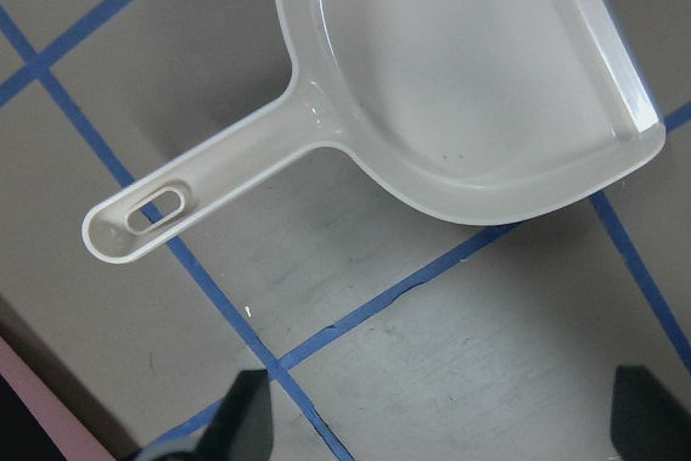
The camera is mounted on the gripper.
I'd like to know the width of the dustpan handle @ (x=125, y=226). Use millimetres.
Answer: ~33 millimetres.
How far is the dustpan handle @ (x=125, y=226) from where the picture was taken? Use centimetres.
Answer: ~31.8 centimetres.
